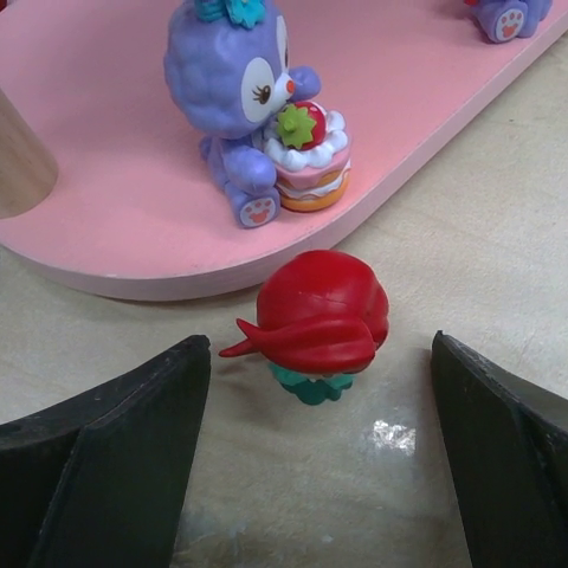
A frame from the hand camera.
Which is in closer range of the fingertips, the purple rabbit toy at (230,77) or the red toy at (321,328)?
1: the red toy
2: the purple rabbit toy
1
